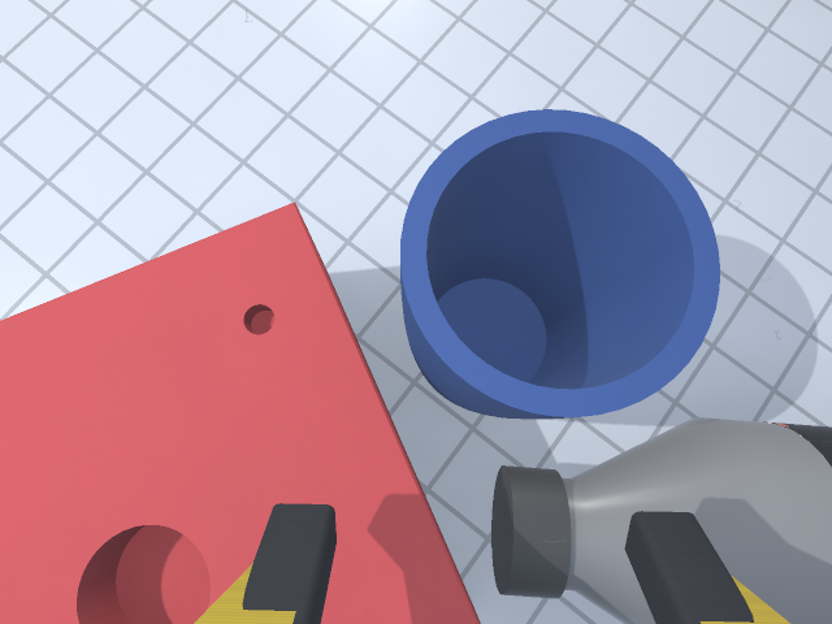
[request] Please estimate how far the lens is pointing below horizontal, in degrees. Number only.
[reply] 78
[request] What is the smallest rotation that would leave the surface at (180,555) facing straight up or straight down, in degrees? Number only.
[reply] 0
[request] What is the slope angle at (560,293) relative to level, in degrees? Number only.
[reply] 86
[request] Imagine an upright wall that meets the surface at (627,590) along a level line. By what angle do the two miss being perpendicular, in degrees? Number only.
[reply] 42
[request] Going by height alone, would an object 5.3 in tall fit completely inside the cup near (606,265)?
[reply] no
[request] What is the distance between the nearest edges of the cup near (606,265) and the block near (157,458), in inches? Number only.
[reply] 0.4
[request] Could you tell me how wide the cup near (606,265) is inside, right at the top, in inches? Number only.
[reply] 1.8
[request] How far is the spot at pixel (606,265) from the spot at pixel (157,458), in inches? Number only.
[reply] 4.2
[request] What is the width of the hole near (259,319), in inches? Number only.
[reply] 0.3
